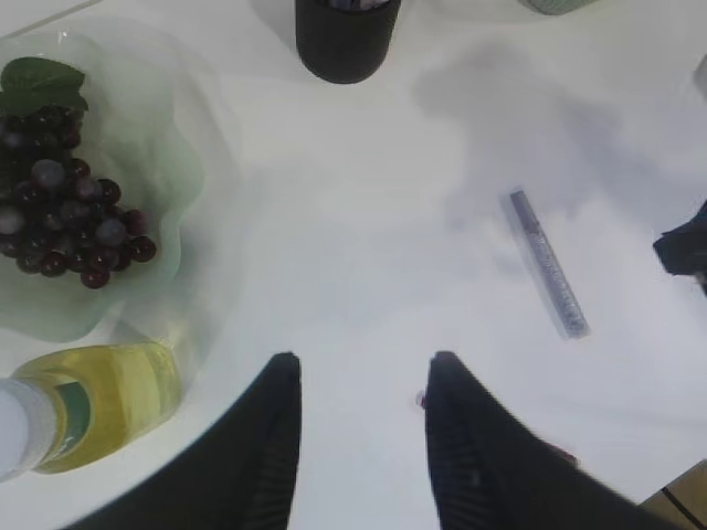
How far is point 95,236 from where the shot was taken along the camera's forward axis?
14.12 inches

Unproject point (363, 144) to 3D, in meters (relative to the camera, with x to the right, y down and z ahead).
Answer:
(0.008, -0.087, 0.461)

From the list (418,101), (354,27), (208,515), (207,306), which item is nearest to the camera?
(208,515)

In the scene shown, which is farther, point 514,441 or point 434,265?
point 434,265

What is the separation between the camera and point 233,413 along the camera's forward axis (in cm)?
9.1

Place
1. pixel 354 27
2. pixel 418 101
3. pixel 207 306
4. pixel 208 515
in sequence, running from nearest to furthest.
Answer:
pixel 208 515 < pixel 354 27 < pixel 207 306 < pixel 418 101

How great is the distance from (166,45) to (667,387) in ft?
1.645

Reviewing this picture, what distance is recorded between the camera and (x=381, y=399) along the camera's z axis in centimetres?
42.6

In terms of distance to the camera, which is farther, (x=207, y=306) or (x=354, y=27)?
(x=207, y=306)

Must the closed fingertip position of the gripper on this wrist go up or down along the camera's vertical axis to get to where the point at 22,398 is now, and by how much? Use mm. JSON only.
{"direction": "down", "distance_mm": 28}

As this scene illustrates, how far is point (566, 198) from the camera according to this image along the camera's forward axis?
0.468m

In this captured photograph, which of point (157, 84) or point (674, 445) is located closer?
point (157, 84)

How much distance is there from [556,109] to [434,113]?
10.9 cm

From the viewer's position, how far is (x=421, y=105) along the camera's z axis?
472 mm

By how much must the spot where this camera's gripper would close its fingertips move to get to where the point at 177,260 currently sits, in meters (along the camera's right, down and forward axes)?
(-0.125, -0.023, 0.256)

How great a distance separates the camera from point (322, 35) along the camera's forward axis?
405 mm

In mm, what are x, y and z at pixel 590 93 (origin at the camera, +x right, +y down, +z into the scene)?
(210, -137, 487)

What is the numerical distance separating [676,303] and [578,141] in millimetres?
159

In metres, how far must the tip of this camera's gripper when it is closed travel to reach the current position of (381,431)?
0.321

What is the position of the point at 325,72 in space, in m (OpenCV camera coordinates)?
(-0.024, -0.146, 0.455)

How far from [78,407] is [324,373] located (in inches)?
7.91

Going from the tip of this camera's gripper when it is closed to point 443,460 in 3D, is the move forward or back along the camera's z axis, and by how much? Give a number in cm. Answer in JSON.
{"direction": "back", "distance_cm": 1.9}

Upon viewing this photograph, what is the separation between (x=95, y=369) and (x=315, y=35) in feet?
0.908

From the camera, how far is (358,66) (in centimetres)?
44.5

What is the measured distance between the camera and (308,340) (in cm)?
42.8

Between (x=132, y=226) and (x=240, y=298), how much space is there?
0.324ft

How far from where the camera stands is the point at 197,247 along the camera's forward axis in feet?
1.423
